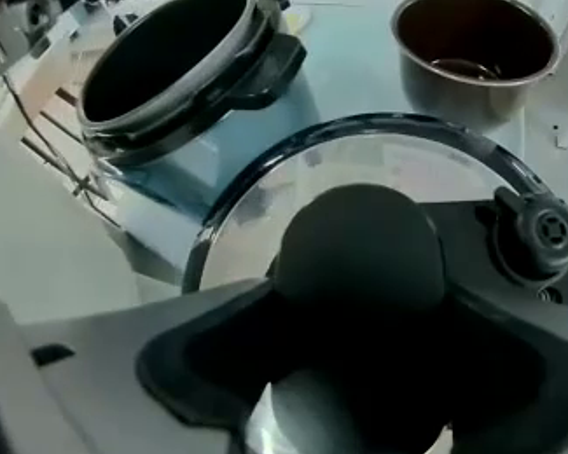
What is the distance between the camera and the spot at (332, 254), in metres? 0.100 metres
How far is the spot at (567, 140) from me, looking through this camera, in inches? 24.9 inches
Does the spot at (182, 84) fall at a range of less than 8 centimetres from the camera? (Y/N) N
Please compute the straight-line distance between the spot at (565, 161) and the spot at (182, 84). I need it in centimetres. 132.2 centimetres
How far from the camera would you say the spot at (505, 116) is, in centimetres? 21.8 centimetres
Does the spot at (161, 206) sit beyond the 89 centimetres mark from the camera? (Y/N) N
